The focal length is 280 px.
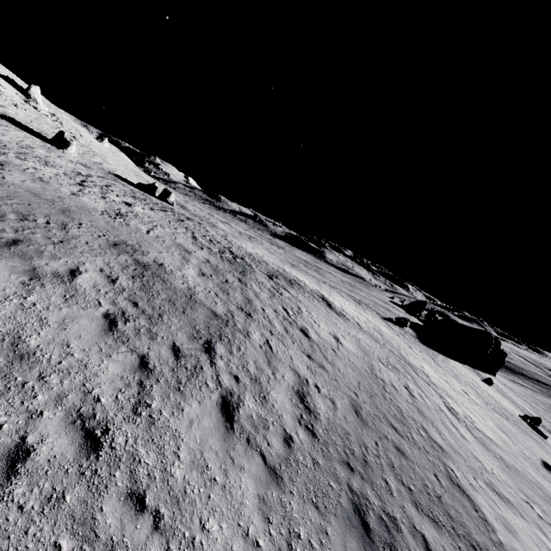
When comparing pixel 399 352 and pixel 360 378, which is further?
pixel 399 352

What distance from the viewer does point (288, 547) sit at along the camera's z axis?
17.8ft

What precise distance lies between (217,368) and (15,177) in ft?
47.5

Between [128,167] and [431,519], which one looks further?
[128,167]

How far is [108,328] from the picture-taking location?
756 cm

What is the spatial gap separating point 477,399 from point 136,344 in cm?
3129

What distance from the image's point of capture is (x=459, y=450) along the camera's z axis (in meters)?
12.7

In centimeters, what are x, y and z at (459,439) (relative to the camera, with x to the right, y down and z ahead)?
(939, 838, 1408)

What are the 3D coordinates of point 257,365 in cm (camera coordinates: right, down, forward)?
(-63, 319, 976)

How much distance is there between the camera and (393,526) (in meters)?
7.01

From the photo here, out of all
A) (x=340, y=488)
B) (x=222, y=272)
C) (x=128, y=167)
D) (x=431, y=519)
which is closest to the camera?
(x=340, y=488)

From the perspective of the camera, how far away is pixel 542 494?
14.7 metres

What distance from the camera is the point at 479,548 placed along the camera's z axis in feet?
25.8

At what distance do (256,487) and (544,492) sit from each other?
1906 cm

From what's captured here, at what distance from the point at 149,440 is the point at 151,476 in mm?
690

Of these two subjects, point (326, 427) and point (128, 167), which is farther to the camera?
point (128, 167)

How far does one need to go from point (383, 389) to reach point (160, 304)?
1140 centimetres

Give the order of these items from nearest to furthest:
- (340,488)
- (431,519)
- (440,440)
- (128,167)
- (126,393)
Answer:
(126,393) < (340,488) < (431,519) < (440,440) < (128,167)

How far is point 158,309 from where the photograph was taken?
378 inches

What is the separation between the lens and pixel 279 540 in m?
5.42

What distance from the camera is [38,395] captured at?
5160 mm

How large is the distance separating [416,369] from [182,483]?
2142cm

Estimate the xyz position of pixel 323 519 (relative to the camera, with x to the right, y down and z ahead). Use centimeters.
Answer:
(109, 555, 627)
